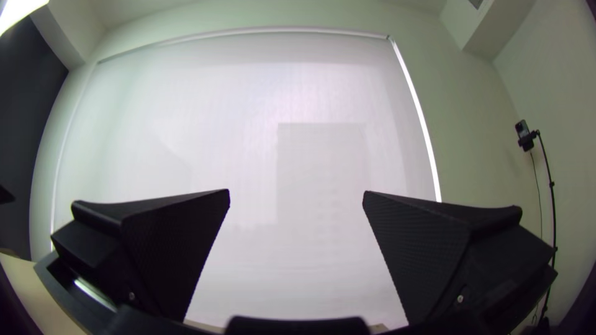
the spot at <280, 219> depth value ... 606 mm
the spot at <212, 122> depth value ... 736 mm
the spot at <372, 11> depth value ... 1014 mm
